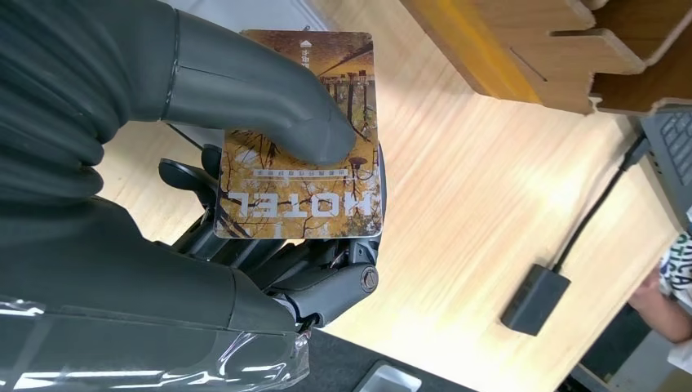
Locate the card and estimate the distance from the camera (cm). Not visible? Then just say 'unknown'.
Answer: [287, 186], 12.5 cm
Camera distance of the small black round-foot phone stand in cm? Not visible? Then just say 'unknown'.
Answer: unknown
